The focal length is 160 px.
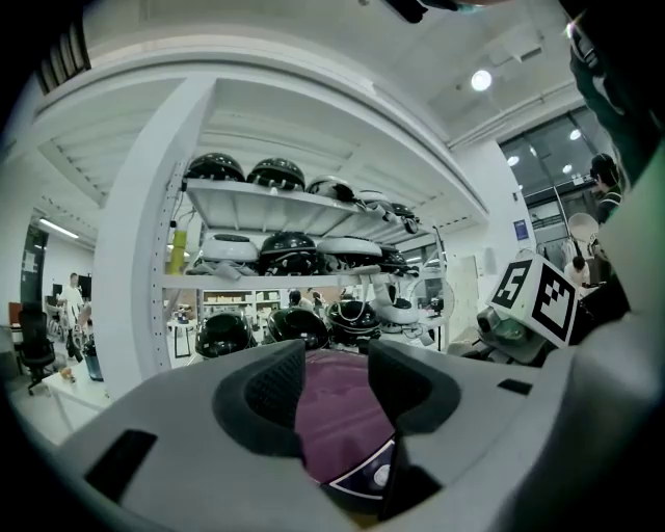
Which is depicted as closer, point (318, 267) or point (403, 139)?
point (318, 267)

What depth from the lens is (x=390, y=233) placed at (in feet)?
4.70

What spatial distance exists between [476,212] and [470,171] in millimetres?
1799

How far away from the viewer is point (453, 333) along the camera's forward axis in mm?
3260

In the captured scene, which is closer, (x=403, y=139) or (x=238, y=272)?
(x=238, y=272)

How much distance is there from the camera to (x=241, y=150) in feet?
4.42

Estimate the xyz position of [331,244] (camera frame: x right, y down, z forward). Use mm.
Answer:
(-13, -110, 887)

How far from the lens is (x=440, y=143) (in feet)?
10.34

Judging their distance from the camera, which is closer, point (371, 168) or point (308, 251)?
point (308, 251)

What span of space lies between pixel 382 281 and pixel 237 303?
199.08 inches

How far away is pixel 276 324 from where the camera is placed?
794 millimetres

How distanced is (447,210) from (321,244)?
356.9cm

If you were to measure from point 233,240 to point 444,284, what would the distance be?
5.516 ft

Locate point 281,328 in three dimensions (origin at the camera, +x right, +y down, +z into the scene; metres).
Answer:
(-0.276, 0.338, 0.758)

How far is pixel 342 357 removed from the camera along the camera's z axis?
318 mm

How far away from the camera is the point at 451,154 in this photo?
11.318 feet

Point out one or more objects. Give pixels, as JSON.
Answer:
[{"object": "lid", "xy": [338, 417]}]

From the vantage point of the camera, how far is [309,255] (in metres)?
0.72
